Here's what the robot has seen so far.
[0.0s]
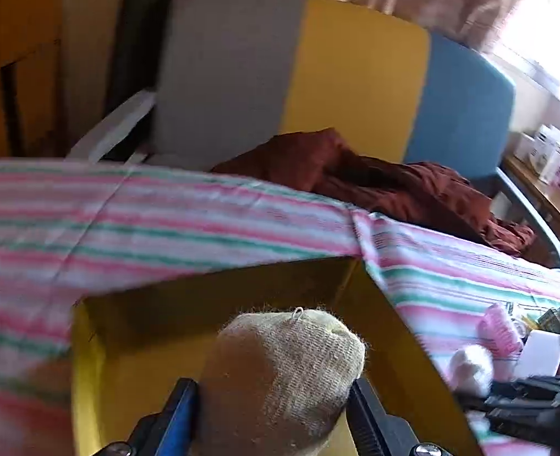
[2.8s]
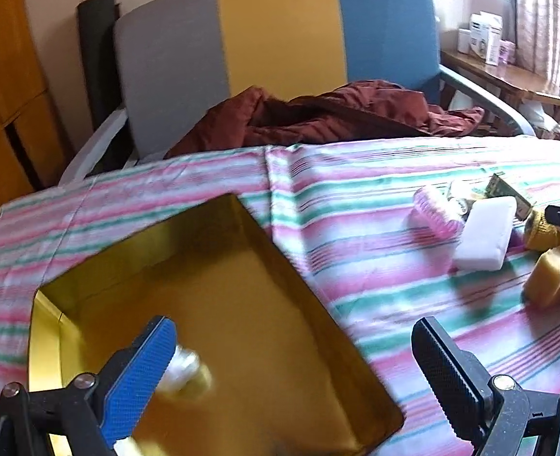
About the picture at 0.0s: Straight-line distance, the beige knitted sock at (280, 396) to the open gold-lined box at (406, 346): 0.215m.
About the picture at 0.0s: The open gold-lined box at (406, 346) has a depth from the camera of 0.278m.
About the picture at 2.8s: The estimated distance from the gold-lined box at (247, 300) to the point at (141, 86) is 0.895m.
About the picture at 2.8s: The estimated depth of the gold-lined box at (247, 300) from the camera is 0.284m.
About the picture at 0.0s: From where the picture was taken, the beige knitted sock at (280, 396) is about 0.104m away.
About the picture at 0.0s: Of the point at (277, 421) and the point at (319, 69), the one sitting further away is the point at (319, 69).
